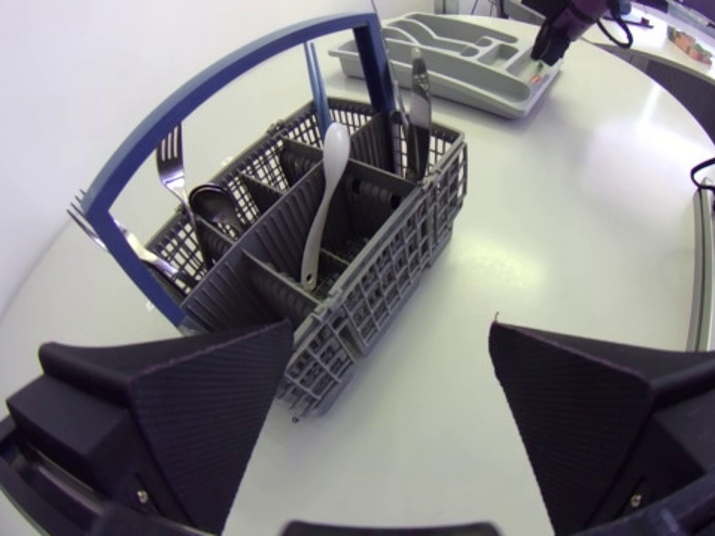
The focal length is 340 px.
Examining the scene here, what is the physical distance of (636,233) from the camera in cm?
27.8

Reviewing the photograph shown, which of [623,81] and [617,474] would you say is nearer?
[617,474]

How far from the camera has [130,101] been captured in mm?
491

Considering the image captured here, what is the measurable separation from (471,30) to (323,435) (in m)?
0.742

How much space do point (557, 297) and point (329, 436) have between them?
228 mm

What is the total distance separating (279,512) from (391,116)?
32.9 centimetres

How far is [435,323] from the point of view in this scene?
0.904ft

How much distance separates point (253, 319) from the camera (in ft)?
0.779

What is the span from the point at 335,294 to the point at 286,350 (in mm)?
65

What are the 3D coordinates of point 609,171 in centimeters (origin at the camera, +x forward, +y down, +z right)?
(33.0, -11.9, 32.1)

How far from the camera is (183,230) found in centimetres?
23.5

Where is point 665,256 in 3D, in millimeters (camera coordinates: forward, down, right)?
(254, -4, 332)

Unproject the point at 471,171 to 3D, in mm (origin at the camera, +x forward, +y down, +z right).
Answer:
(364, -111, 131)

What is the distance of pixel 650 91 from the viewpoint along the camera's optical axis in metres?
0.426

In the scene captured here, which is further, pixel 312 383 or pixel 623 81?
pixel 623 81

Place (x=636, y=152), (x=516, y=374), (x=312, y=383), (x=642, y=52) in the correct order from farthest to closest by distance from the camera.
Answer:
(x=642, y=52) > (x=636, y=152) > (x=312, y=383) > (x=516, y=374)

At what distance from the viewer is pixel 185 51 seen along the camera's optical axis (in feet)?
1.715

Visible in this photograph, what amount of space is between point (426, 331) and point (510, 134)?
29.6 centimetres

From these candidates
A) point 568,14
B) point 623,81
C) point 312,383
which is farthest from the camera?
point 623,81

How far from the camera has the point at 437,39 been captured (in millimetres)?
556

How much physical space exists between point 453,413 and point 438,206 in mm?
156

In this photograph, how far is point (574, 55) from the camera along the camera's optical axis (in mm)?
525

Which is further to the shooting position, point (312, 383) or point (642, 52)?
point (642, 52)
